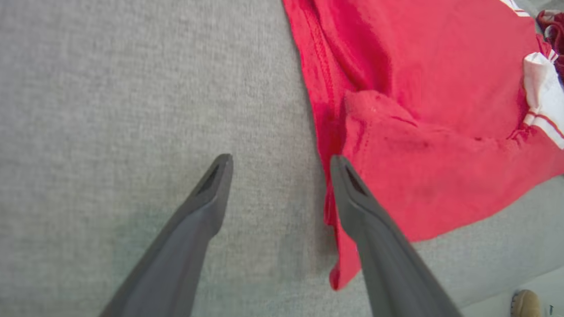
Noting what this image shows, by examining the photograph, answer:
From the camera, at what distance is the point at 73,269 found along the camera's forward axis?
3.64 inches

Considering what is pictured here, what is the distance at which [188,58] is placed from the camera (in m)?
0.11

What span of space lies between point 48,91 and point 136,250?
7.3 centimetres

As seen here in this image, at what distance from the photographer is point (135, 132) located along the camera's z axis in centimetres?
10.3

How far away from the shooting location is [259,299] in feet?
0.42

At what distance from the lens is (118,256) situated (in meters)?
0.10

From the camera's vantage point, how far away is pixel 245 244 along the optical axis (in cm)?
12.3

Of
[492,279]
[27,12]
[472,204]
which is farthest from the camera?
[492,279]

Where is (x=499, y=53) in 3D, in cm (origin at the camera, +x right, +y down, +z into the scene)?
(24.2, -11.7, 26.7)

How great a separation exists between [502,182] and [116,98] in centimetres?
29.8

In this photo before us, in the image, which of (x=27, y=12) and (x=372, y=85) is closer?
(x=27, y=12)

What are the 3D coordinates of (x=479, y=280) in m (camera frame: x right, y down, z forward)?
(0.173, 0.107, 0.217)

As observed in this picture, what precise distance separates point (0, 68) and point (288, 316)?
0.17 m

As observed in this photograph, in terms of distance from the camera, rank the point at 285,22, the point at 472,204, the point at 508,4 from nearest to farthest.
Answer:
the point at 285,22, the point at 472,204, the point at 508,4

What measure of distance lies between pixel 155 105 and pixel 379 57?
0.13m

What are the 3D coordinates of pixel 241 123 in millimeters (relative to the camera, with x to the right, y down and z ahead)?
(-20, -18, 123)

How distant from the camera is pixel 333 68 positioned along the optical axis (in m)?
0.15

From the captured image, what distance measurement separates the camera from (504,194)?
22.6cm

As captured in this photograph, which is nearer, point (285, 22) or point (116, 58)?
point (116, 58)

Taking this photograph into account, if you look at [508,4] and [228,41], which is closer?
[228,41]

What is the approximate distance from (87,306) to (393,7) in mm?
263

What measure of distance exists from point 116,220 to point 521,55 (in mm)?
437

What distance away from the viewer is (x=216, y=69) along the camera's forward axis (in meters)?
0.12
